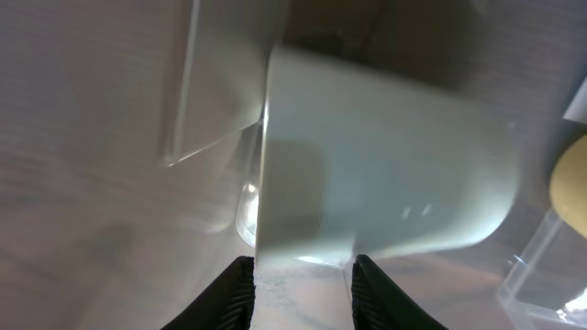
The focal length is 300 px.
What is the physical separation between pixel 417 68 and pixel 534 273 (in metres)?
0.148

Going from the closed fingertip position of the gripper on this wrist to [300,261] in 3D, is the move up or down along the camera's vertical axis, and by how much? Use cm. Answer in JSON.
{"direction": "down", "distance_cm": 2.6}

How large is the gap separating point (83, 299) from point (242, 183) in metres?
0.148

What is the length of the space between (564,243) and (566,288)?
34mm

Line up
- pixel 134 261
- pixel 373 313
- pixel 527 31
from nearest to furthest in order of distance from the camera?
pixel 373 313, pixel 527 31, pixel 134 261

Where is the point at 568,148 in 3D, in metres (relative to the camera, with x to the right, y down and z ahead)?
(0.141, -0.009, 0.152)

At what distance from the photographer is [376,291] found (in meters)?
0.069

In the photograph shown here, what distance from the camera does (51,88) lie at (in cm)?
15.4

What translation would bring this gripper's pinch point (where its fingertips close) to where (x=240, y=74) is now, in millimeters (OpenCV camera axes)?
(-27, -79, 52)

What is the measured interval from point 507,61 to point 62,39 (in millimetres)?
215

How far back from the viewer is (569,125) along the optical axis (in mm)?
148

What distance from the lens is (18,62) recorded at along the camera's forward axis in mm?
150

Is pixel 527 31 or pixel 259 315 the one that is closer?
pixel 527 31

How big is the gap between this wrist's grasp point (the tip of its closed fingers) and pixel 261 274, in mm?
103

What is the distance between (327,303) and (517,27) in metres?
0.184

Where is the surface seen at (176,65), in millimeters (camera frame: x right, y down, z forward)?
(-60, -50, 147)

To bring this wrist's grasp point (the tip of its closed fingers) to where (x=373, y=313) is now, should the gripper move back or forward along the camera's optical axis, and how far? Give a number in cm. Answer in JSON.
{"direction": "back", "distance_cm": 2.6}

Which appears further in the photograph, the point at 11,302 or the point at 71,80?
the point at 11,302

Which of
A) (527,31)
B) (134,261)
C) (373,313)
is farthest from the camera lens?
(134,261)

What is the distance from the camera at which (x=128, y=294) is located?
0.658ft

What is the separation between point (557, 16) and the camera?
5.19 inches

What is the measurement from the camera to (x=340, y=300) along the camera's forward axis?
194mm

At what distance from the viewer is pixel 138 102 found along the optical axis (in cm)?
15.4

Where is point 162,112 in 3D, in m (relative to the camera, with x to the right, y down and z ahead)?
(-0.070, -0.028, 0.155)

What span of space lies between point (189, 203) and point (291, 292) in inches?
3.44

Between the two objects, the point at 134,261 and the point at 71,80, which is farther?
the point at 134,261

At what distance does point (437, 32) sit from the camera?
0.136 meters
